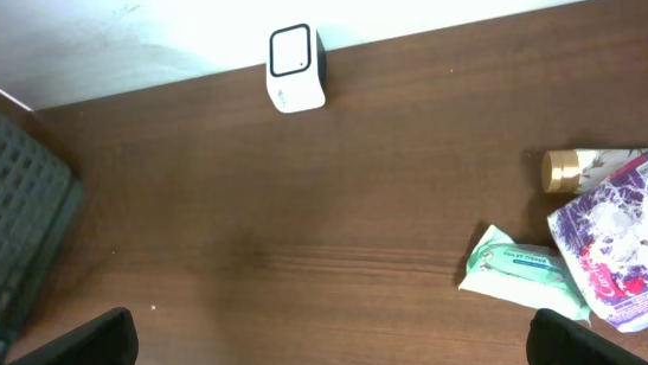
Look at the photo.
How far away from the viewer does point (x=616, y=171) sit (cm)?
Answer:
Approximately 35 cm
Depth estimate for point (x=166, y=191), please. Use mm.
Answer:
Approximately 675 mm
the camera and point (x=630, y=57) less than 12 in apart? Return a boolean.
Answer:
False
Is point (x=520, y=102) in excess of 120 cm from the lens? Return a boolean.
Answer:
False
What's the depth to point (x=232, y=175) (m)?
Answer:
Approximately 0.64 m
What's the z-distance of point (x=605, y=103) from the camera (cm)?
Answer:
Approximately 48 cm
